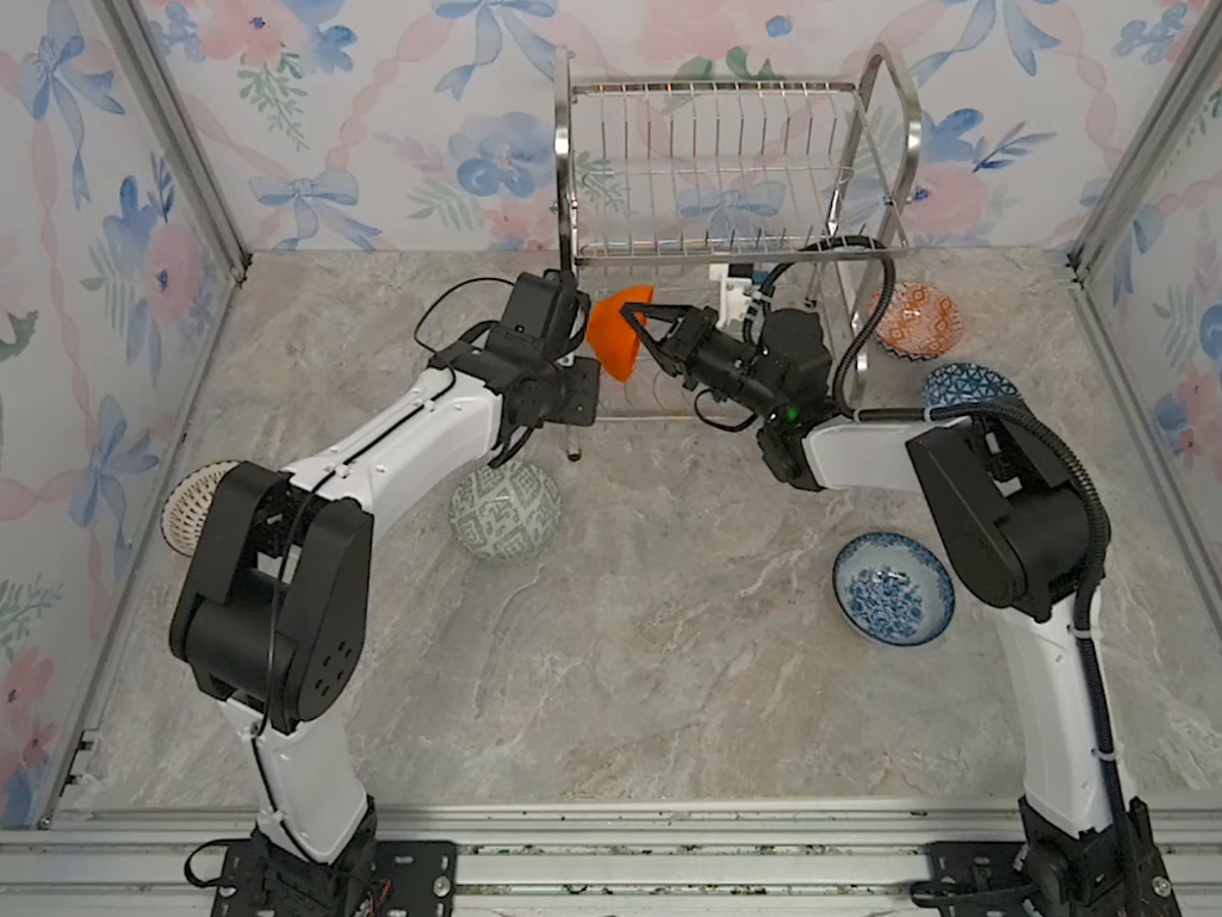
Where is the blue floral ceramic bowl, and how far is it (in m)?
(891, 588), 0.915 m
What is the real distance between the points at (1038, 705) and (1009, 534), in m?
0.143
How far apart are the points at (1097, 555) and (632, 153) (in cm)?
74.0
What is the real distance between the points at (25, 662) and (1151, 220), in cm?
133.8
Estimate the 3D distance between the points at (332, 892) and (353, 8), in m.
0.847
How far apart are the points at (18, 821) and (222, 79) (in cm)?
79.2
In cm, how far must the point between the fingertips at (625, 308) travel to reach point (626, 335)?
3.2
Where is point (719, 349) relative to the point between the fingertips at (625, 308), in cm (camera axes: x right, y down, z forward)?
9.3, 4.4, -6.2
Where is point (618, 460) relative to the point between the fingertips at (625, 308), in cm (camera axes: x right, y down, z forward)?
-0.7, 17.2, 7.7
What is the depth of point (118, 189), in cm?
100.1
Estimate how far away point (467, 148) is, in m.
1.129
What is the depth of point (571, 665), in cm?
87.9
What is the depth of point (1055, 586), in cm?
61.3
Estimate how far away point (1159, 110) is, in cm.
105.6
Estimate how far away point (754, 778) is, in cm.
81.6
